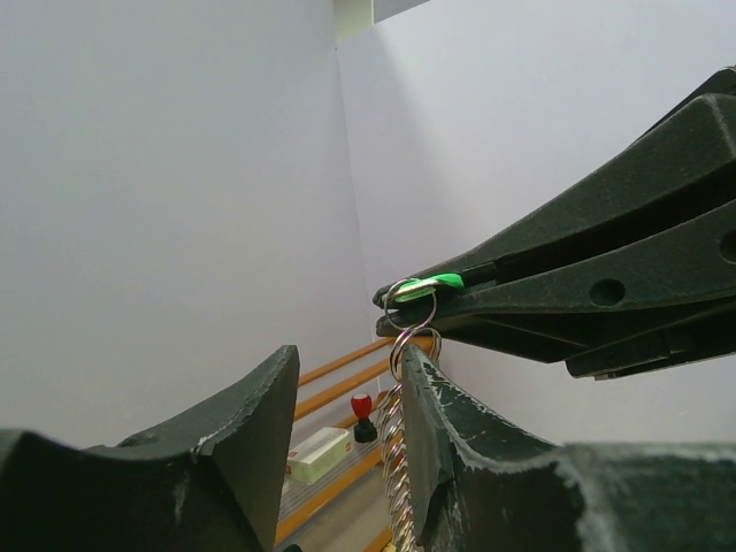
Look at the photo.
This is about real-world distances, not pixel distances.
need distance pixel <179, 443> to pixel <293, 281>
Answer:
Roughly 77.0 cm.
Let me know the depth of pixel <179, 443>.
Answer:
Roughly 7.0 cm.
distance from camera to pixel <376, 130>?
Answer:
Roughly 92.8 cm.
